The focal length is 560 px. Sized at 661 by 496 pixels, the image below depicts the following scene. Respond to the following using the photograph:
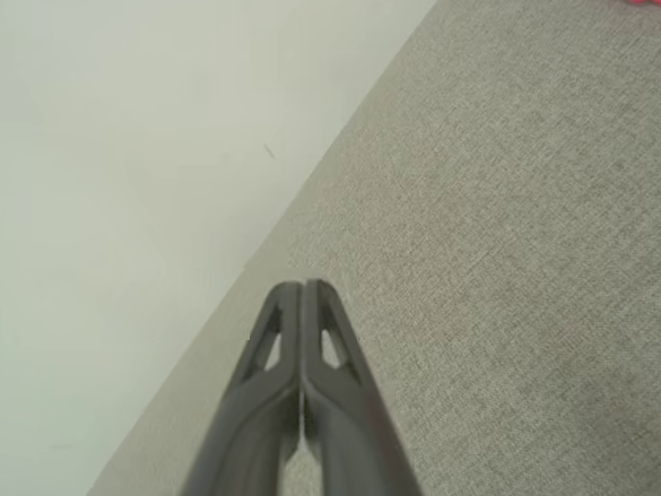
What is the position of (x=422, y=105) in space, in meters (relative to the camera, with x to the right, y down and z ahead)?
(0.051, -0.081, 0.316)

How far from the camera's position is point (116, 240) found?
2.107 ft

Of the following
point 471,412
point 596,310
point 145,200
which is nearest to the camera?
point 596,310

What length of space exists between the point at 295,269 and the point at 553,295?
199 mm

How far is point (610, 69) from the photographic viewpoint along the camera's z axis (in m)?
0.203

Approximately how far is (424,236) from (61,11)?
44.1cm

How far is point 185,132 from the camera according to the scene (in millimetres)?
580

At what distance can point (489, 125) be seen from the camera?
0.819 ft

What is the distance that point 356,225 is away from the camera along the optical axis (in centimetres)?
31.3

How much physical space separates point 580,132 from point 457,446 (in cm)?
12.0

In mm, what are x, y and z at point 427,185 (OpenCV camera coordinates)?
(46, -30, 269)

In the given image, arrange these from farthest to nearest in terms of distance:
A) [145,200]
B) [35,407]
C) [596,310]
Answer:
[35,407] → [145,200] → [596,310]

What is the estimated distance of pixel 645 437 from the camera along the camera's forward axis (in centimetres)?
14.5

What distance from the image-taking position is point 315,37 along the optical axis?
0.543 meters

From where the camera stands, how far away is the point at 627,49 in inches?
7.92

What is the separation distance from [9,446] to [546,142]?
2.911ft

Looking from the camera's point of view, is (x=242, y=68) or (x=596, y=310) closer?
(x=596, y=310)

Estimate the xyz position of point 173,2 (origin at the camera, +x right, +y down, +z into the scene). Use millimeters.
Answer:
(-148, -229, 511)

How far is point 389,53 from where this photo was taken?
560 millimetres

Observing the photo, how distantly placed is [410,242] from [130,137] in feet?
1.372

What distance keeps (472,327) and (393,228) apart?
0.085m

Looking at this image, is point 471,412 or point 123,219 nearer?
point 471,412
